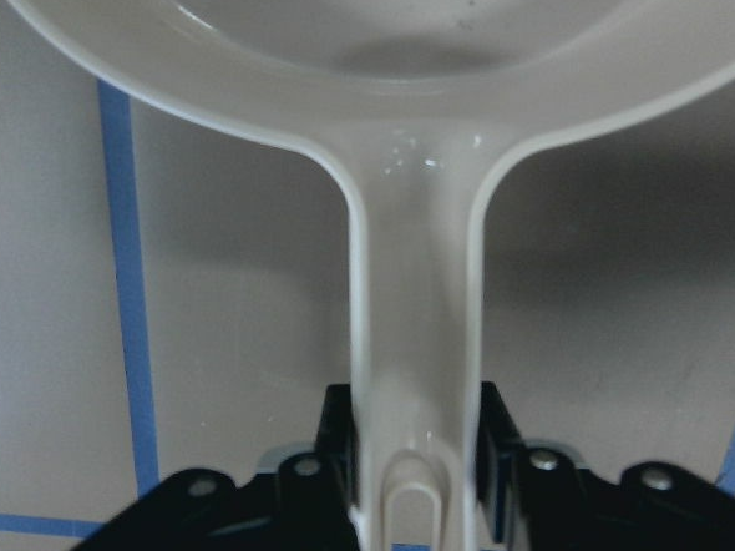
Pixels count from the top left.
**Looking at this photo, is the spot at <122, 449> or the spot at <411, 76> farther from where the picture was taken? Reply in plain English.**
That's the spot at <122, 449>.

**Camera distance of the spot at <188, 359>? Roughly is fine. Reply in plain English.**
Approximately 22 cm.

**Which has the larger depth value, the spot at <647, 297> or the spot at <368, 147>? Reply in plain English.**
Farther: the spot at <647, 297>

